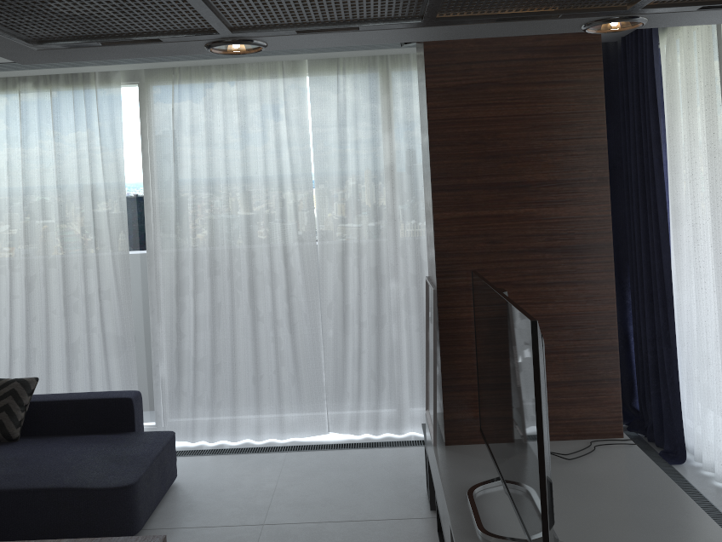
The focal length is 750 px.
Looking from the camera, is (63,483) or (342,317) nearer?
(63,483)

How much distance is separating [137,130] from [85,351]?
1.57 meters

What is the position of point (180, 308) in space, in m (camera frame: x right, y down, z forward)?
(-1.21, 0.25, 5.10)

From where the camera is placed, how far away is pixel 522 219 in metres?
3.37

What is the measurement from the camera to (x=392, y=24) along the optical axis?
58 cm

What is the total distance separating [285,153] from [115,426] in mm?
2010

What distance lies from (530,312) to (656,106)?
176 centimetres

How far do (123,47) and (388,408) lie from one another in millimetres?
4761

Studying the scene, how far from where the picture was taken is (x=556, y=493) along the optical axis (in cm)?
291

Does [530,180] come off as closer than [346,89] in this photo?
Yes

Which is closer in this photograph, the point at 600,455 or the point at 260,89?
the point at 600,455

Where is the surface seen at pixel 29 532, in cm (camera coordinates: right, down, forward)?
(-162, 126, 382)

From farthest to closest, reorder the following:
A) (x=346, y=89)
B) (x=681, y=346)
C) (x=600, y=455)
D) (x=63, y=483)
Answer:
(x=346, y=89) → (x=681, y=346) → (x=63, y=483) → (x=600, y=455)

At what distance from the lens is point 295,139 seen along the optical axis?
5031 mm

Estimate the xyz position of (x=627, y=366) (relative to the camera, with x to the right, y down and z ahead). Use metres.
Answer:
(1.76, 0.63, 5.11)

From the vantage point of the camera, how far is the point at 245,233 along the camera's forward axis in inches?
199

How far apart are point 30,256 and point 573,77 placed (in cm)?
379

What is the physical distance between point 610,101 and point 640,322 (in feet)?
4.78

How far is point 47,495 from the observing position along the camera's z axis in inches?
149

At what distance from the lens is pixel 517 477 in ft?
8.21

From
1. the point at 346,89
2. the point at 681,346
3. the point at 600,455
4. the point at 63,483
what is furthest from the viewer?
the point at 346,89

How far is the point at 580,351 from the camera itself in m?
3.43

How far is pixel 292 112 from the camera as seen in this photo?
501cm
